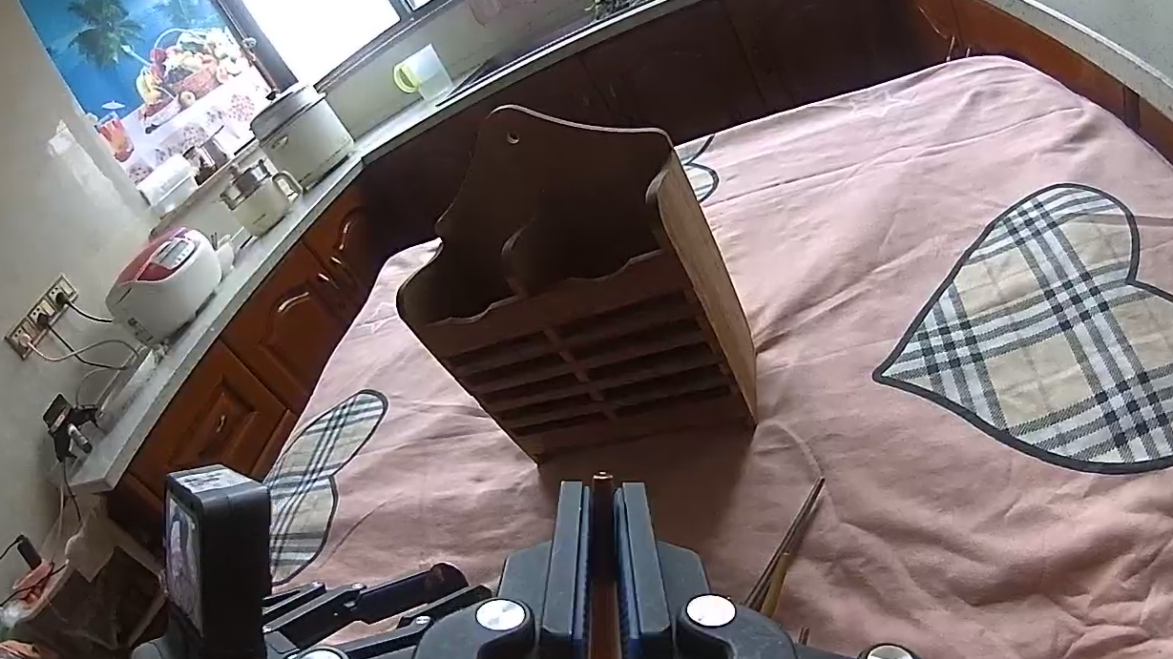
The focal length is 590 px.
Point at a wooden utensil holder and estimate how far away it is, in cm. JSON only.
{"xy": [579, 301], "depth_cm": 26.2}
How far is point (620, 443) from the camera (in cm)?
33.1
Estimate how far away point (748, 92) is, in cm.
124.4
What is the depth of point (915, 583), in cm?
19.4
